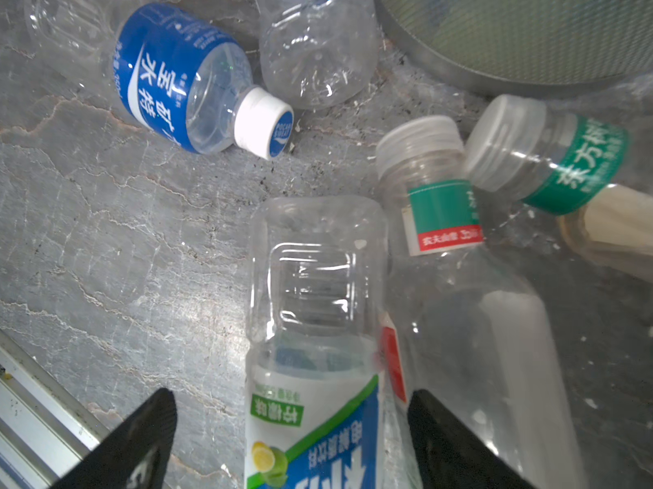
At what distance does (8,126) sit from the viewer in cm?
19.8

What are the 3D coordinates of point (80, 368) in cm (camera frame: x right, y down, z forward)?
(-18.1, 8.6, 18.0)

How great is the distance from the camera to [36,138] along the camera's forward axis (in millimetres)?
196

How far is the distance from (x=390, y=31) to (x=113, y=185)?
217mm

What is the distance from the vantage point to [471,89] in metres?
0.18

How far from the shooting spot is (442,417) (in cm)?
8.1

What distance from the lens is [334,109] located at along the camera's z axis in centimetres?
18.4

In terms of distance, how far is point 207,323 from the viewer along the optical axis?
178mm

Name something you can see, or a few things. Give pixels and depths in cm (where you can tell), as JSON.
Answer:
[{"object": "lemon-label bottle", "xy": [313, 423], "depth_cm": 11.0}, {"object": "lime-labelled clear bottle", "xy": [313, 322]}]

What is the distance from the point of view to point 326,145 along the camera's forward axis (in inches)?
7.18

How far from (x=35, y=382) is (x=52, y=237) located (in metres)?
0.10

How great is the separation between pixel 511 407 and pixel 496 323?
28 millimetres

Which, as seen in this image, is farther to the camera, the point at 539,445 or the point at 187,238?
the point at 187,238

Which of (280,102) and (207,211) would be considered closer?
(280,102)

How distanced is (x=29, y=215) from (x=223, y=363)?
194 mm

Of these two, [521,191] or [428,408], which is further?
[521,191]

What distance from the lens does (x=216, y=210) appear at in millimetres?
183

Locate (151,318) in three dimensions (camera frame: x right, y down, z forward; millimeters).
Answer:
(-124, 49, 180)
